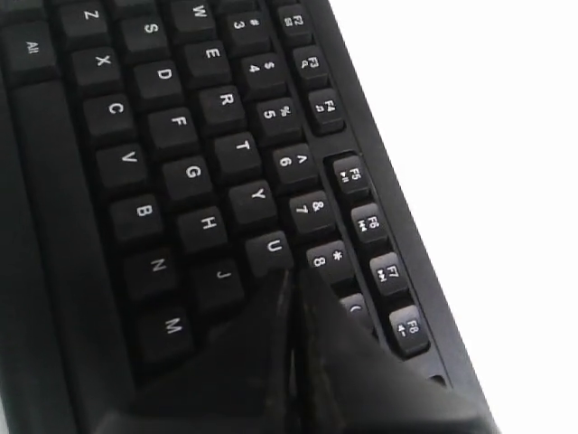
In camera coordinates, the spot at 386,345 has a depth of 15.1 cm.
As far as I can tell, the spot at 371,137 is 17.3 cm from the camera.
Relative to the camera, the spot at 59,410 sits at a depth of 12.9 cm.
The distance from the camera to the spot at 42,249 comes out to 14.0 cm.
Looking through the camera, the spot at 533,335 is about 18.5 cm away.
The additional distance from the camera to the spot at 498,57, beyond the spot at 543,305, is 2.9 cm.
